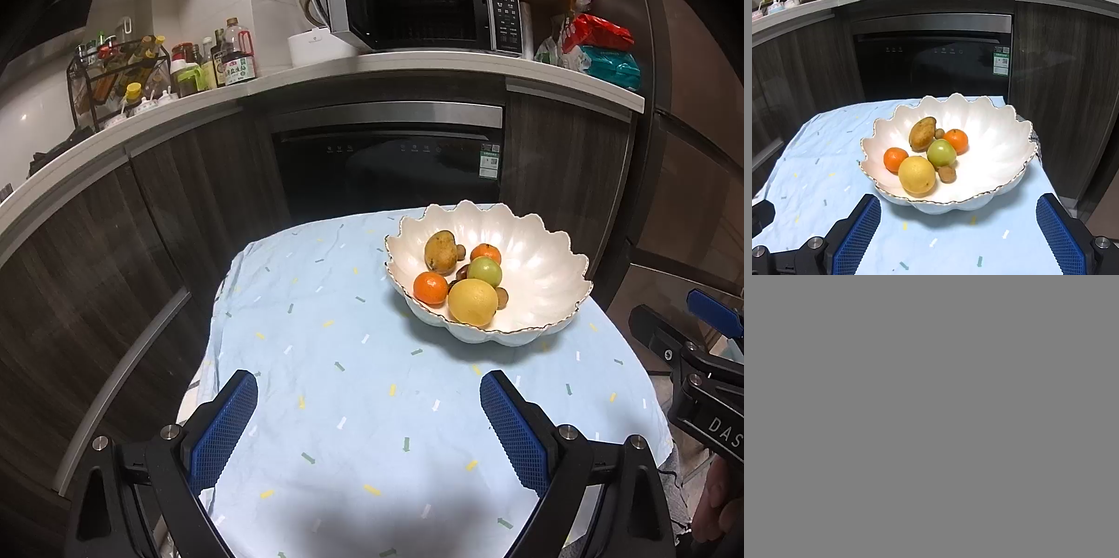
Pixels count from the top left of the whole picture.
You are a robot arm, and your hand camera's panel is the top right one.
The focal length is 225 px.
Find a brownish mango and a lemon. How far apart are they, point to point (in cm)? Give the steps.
Brownish mango: pixel (922, 132), depth ≈ 40.9 cm
Lemon: pixel (916, 176), depth ≈ 30.7 cm
Gap in the image plane ≈ 6.2 cm
Depth gap = 40.9 - 30.7 = 10.2 cm
Distance = sqrt(gap in the image plane^2 + depth gap^2) = sqrt(6.2^2 + 10.2^2) = 11.9 cm
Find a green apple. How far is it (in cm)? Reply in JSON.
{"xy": [941, 152], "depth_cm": 35.6}
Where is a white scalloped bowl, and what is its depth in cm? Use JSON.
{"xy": [991, 134], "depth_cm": 43.1}
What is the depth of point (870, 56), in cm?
75.3
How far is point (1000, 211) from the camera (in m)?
0.307
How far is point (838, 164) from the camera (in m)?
0.399
